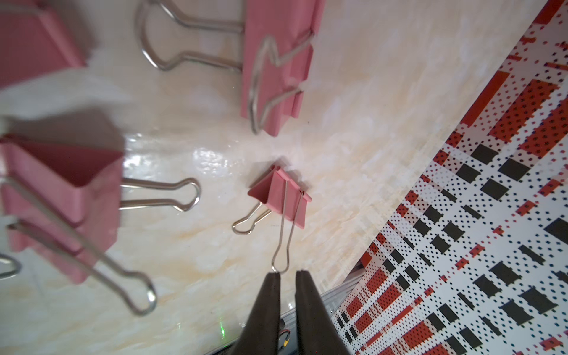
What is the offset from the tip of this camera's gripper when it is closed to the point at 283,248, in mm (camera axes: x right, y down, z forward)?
(-3, 21, 113)

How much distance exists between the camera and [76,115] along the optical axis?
7.3 centimetres

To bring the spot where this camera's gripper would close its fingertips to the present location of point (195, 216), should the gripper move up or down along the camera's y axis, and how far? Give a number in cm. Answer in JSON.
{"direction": "up", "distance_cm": 2.6}

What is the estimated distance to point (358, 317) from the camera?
0.475 meters

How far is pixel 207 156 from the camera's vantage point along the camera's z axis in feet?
0.354

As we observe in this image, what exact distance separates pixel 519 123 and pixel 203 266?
0.380 meters

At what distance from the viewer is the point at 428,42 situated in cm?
13.7

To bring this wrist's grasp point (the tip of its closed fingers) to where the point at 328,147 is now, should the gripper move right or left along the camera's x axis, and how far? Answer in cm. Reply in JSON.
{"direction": "right", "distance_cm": 3.2}

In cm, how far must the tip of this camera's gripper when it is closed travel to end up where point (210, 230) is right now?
7.3

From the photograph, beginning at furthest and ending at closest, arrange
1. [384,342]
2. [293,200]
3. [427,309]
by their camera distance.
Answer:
[384,342]
[427,309]
[293,200]

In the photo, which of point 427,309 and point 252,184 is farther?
point 427,309

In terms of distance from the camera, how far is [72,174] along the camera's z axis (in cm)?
6.7

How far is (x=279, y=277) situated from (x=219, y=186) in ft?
0.203

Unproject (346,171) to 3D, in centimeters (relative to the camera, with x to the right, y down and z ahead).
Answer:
(5.5, -0.3, 18.1)

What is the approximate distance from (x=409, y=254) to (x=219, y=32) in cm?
42.4

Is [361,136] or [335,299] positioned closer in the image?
[361,136]

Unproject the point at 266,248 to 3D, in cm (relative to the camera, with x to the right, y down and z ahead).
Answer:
(-1.8, 6.7, 19.3)

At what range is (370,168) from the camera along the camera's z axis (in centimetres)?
19.8

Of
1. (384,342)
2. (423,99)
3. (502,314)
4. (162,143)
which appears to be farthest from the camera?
(384,342)

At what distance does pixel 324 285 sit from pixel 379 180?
0.234 metres

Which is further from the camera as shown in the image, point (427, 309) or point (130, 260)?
point (427, 309)

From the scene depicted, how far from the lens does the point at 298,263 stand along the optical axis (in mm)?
248

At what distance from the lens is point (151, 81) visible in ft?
0.255

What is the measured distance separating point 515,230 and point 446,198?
78 mm

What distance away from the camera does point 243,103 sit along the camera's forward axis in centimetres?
9.5

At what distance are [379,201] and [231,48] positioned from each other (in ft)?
0.781

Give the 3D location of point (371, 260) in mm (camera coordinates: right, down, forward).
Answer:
(189, 175, 436)
